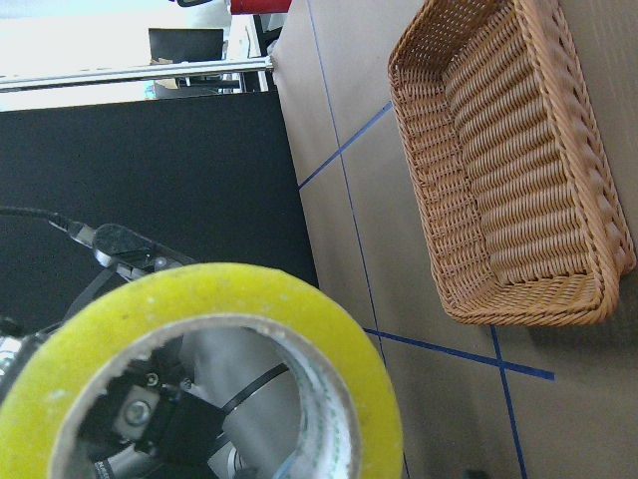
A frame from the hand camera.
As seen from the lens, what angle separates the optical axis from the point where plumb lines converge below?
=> 74 deg
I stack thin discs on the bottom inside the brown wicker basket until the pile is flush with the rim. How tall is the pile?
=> 0.06 metres
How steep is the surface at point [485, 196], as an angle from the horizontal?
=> 2 deg
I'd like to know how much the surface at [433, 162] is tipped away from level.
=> 65 deg
